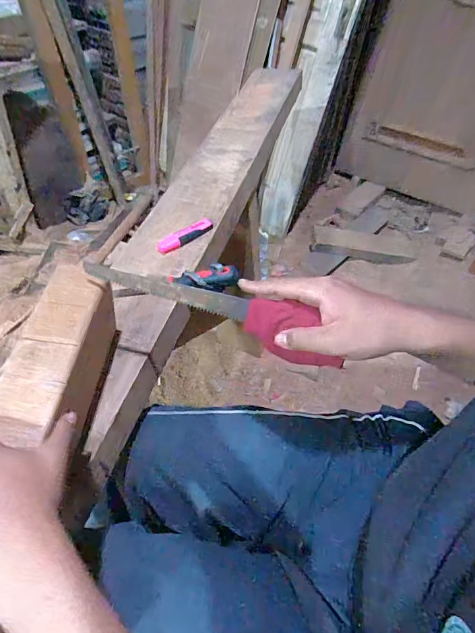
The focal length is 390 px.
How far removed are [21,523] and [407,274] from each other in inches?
66.93

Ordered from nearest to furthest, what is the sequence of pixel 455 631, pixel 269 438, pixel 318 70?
pixel 455 631 → pixel 269 438 → pixel 318 70

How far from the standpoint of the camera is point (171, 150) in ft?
7.016

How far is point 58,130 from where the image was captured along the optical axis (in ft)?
6.062

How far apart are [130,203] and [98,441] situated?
188.8 centimetres

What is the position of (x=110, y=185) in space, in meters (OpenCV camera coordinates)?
(-0.690, -0.713, 2.121)

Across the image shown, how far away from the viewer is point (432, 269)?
1650 mm

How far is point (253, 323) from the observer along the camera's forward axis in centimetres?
39.9

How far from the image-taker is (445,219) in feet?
5.778

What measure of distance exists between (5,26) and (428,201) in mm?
1966

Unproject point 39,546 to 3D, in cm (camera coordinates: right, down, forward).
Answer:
(-13.4, 15.5, 26.4)

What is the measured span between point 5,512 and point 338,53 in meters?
1.613

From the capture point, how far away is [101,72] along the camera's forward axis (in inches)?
78.69

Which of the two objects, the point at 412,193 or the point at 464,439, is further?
the point at 412,193

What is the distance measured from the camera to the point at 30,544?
0.263 metres

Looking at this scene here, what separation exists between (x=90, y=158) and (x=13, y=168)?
541mm

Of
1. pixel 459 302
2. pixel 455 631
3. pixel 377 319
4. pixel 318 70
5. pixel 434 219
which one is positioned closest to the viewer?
pixel 455 631

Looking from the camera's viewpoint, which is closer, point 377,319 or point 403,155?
point 377,319

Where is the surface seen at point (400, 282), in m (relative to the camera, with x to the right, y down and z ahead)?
(0.707, -0.150, 1.710)

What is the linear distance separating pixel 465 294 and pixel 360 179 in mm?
845

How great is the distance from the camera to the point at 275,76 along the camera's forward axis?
3.523 feet

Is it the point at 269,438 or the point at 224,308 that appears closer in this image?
the point at 224,308

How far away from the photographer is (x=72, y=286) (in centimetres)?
44.3
